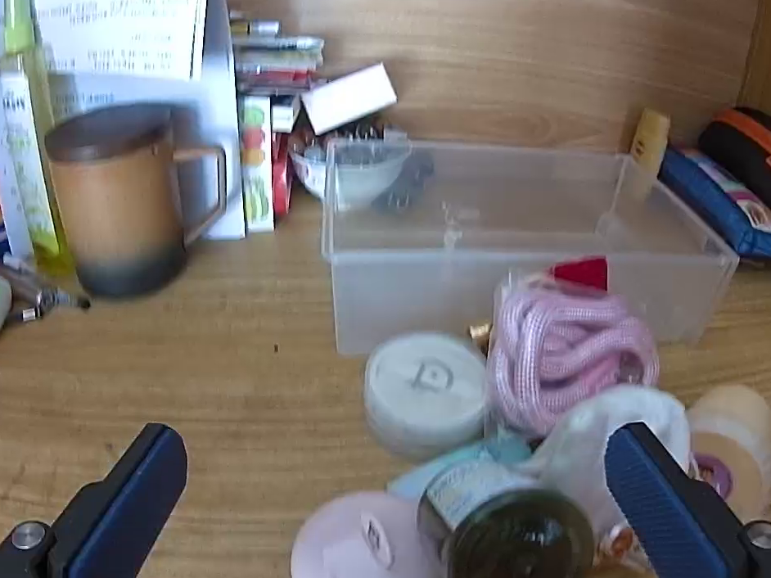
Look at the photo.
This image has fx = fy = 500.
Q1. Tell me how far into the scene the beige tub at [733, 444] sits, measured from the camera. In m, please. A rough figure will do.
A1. Approximately 0.17 m.

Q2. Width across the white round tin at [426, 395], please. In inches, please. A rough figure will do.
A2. It measures about 2 in.

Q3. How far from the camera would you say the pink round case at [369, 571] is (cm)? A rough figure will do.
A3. 15 cm from the camera.

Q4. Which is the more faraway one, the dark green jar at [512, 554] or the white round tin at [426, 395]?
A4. It would be the white round tin.

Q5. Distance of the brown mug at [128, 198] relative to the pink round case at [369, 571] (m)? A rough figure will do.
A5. Roughly 0.25 m.

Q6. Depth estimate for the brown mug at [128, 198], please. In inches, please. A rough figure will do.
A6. It's about 11 in away.

